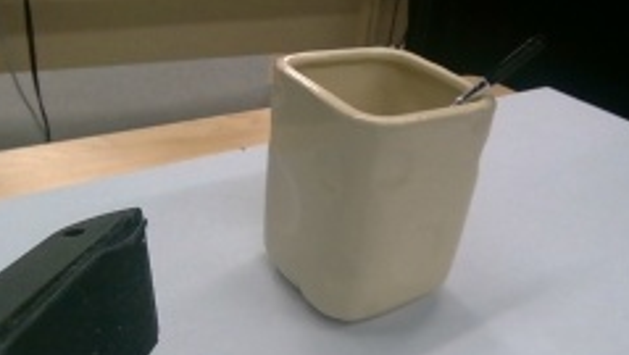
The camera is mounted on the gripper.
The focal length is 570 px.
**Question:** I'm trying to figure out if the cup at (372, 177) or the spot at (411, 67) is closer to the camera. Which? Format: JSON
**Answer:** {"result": "cup at (372, 177)"}

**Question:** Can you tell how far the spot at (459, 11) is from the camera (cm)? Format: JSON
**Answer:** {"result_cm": 146.3}

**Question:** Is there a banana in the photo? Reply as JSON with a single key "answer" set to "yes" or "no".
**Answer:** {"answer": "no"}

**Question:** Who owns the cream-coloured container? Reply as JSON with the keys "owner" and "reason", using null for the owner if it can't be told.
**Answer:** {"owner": null, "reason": "The photo doesn't show who owns it, so I can't tell."}

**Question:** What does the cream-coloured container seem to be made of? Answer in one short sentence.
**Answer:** It seems to be made of glazed ceramic.

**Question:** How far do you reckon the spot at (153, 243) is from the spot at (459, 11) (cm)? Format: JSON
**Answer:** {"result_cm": 131.7}

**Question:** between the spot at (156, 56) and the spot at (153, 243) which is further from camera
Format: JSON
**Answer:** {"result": "spot at (156, 56)"}

